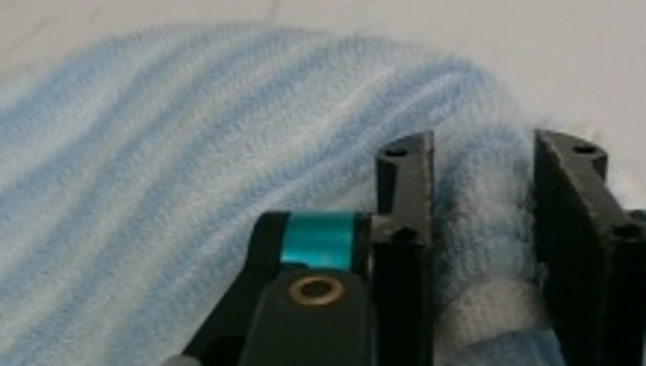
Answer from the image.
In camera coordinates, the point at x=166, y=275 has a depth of 14 cm.
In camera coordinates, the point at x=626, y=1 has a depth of 15 cm.
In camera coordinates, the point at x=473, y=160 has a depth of 13 cm.
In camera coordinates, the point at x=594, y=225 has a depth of 8 cm.
